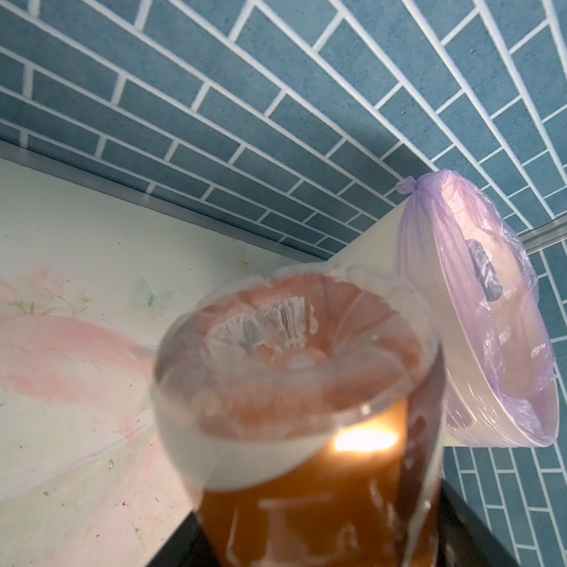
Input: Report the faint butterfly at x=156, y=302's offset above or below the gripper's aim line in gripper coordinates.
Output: down 8 centimeters
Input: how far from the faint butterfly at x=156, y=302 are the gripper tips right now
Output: 35 centimeters
